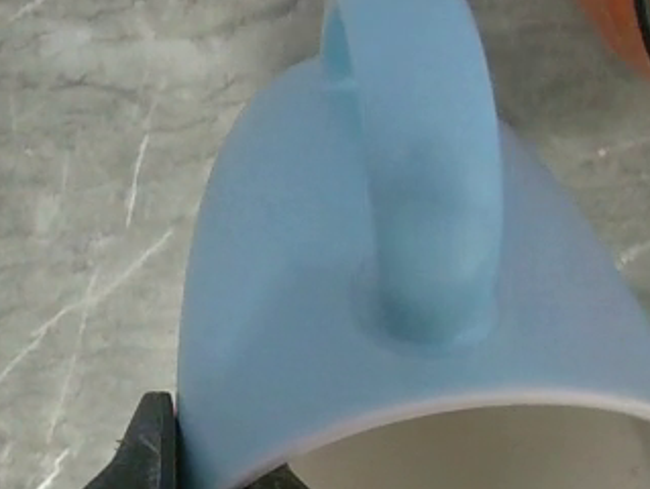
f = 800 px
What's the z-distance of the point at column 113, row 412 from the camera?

11.0 inches.

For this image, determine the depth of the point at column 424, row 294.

3.7 inches.

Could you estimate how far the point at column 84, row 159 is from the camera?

9.6 inches.

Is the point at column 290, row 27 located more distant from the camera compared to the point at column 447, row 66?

Yes.

